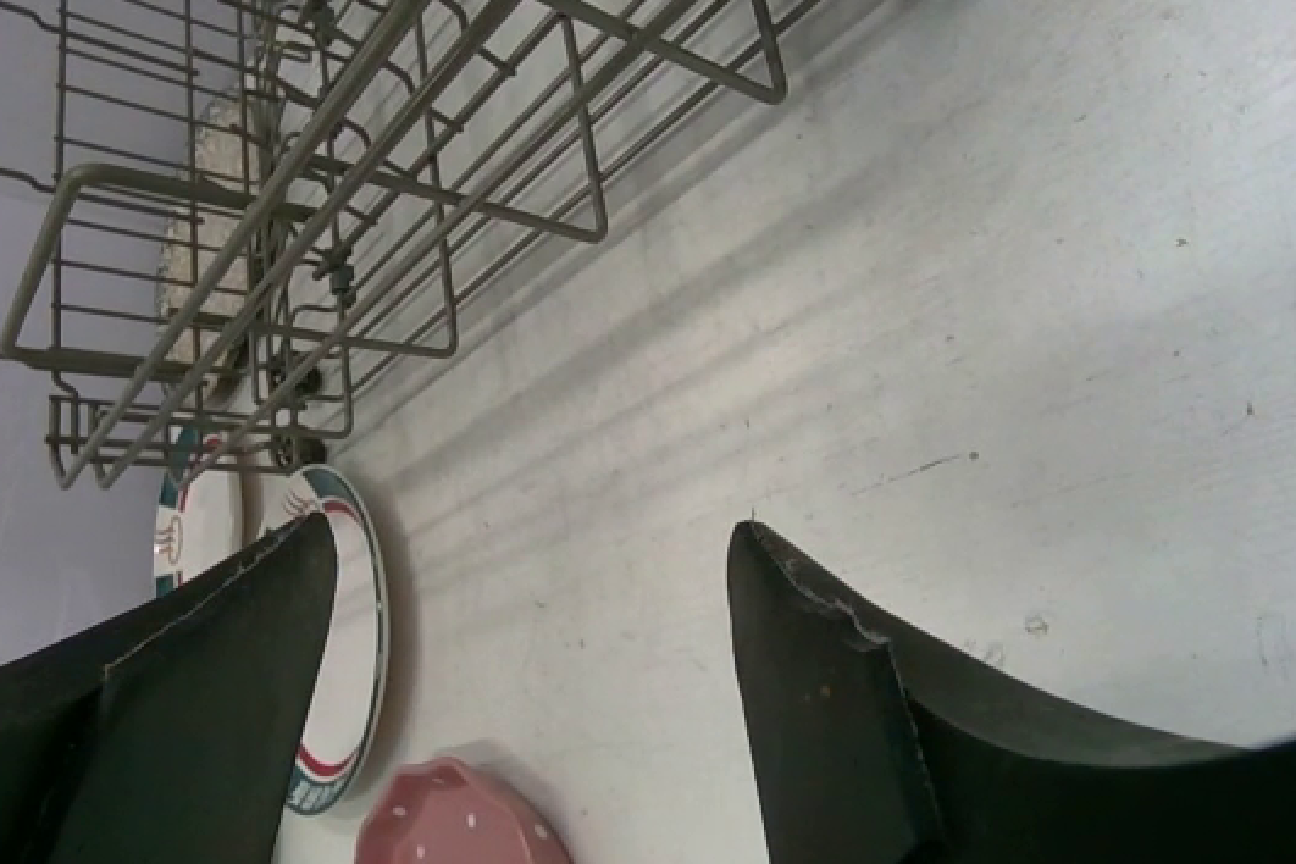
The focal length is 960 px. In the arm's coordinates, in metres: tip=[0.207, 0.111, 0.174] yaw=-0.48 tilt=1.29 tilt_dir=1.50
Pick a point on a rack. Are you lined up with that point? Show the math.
Rack: at (377, 150)
Where the gripper would land if it went straight down: (1054, 580)
Offset right in the picture: about -0.116 m
Offset up in the picture: about 0.123 m
Picture right, in the arm's axes = (cos(yaw), sin(yaw)) = (cos(-0.48), sin(-0.48)) = (0.887, -0.462)
Picture up, in the arm's axes = (-sin(yaw), cos(yaw)) = (0.462, 0.887)
Move = offset right * picture right + offset up * picture up = -0.116 * (0.887, -0.462) + 0.123 * (0.462, 0.887) = (-0.046, 0.163) m
New position = tip + move = (0.207, 0.111) + (-0.046, 0.163) = (0.161, 0.274) m
Length of the move = sqrt((-0.046)^2 + 0.163^2) = 0.169 m
Lined up (within 0.02 m)? 0.169 >= 0.02, so no
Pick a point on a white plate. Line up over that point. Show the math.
White plate: at (350, 694)
Where the gripper would land if it went straight down: (1054, 580)
Offset right in the picture: about -0.400 m
Offset up in the picture: about -0.050 m
Picture right, in the arm's axes = (cos(yaw), sin(yaw)) = (cos(-0.48), sin(-0.48)) = (0.887, -0.462)
Picture up, in the arm's axes = (-sin(yaw), cos(yaw)) = (0.462, 0.887)
Move = offset right * picture right + offset up * picture up = -0.400 * (0.887, -0.462) + (-0.050) * (0.462, 0.887) = (-0.378, 0.140) m
New position = tip + move = (0.207, 0.111) + (-0.378, 0.140) = (-0.171, 0.251) m
Length of the move = sqrt((-0.378)^2 + 0.140^2) = 0.403 m
Lined up before moving (within 0.02 m)? 0.403 >= 0.02, so no
